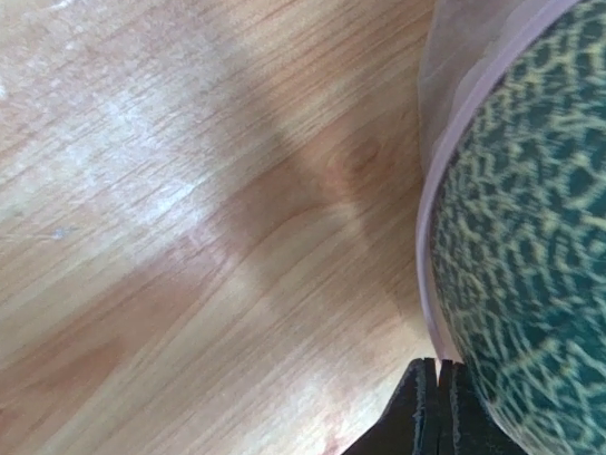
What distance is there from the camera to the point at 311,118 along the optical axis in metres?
0.16

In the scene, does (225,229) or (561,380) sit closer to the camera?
(561,380)

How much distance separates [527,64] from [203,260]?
75 millimetres

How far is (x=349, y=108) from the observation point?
0.529ft

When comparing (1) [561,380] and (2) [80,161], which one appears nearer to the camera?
(1) [561,380]

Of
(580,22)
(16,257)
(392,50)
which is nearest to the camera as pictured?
(580,22)

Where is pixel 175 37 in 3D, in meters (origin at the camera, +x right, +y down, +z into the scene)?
(-0.022, -0.034, 0.141)

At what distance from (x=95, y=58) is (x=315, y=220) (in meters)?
0.05

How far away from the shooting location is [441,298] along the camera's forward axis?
0.14 m

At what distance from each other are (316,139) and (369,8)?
0.03m

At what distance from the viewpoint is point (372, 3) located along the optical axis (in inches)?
6.30

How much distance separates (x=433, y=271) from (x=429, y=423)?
43mm

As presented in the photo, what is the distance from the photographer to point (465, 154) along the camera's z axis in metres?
0.12

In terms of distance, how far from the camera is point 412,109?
0.17 m

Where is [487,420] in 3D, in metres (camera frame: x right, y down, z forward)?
(0.027, 0.029, 0.103)

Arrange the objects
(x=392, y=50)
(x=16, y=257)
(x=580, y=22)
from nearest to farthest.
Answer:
(x=580, y=22) < (x=16, y=257) < (x=392, y=50)

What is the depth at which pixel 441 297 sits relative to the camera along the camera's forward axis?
139mm

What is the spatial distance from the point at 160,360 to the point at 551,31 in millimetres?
96

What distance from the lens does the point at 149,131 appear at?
0.465ft

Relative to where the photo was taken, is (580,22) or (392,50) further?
(392,50)

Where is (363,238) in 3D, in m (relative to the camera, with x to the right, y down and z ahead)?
(0.014, 0.003, 0.168)

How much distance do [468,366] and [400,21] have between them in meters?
0.08

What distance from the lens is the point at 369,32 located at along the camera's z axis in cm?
16.0
